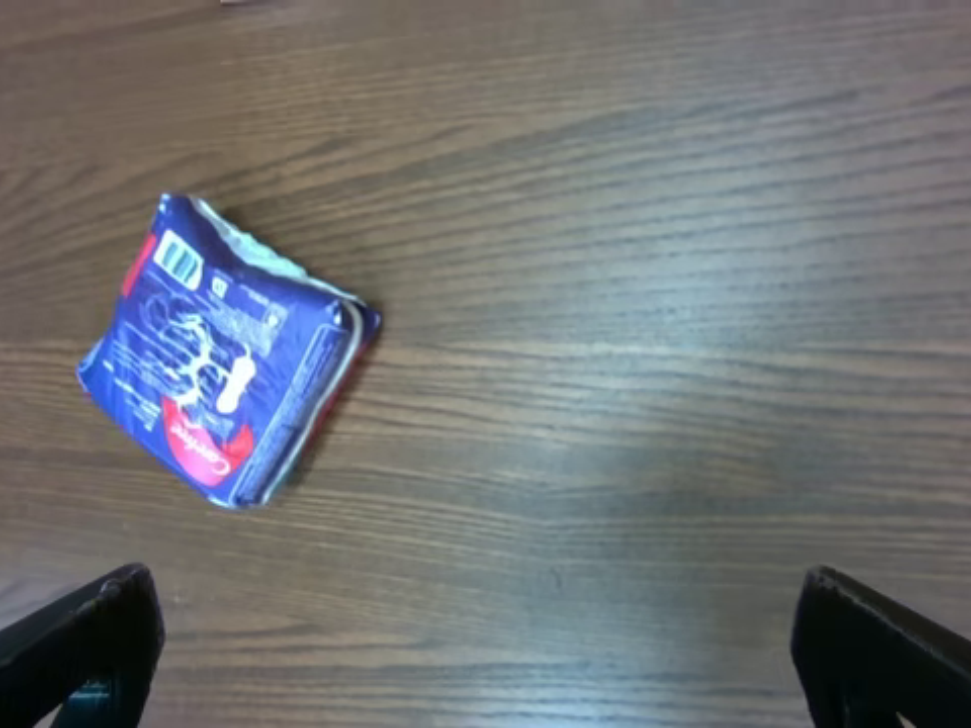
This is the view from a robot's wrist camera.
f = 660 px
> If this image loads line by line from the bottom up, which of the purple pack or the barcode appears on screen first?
The purple pack
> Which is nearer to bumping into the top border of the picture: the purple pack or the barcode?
The barcode
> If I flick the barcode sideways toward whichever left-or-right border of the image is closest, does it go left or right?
Left
